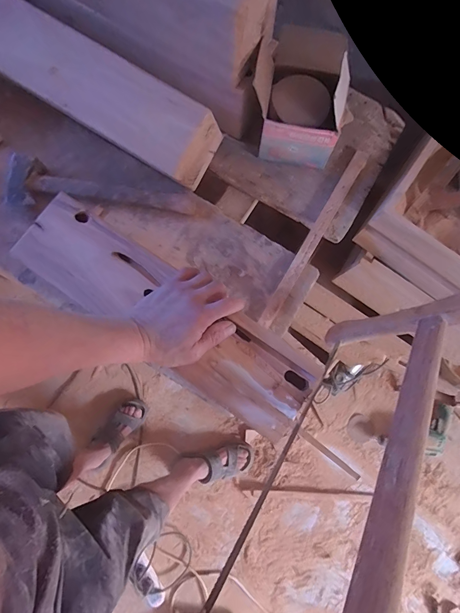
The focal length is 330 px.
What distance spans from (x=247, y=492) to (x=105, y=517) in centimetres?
68.8

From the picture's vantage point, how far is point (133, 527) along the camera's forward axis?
64.9 cm

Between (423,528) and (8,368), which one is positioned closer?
(8,368)

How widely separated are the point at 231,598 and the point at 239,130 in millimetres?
1385

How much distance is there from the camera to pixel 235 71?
1.650 ft

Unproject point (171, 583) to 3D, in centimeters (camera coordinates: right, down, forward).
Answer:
(-19.3, 90.9, 109.4)

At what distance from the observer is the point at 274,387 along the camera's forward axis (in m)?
0.433

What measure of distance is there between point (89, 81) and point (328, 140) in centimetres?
41.6

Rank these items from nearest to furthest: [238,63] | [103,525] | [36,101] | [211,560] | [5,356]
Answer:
[5,356]
[238,63]
[103,525]
[36,101]
[211,560]

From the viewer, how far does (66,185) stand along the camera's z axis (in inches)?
23.90

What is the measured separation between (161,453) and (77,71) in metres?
1.122

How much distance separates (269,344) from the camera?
447 mm

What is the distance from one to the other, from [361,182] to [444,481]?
115.9cm

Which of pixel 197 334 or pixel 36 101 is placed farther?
pixel 36 101

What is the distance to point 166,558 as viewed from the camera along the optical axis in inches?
43.34

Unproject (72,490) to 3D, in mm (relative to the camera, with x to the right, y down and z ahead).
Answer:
(-534, 623, 1127)

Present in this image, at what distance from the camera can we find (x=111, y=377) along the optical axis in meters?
1.237

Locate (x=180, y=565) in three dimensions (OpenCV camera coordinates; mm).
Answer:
(-164, 864, 1111)

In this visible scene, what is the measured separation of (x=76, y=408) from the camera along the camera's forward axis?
1180 millimetres

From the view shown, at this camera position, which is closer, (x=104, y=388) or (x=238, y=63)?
(x=238, y=63)

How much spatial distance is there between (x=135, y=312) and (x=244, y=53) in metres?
0.407

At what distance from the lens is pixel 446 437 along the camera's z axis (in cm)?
118.5

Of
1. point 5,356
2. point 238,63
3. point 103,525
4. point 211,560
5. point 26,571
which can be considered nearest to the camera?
point 5,356
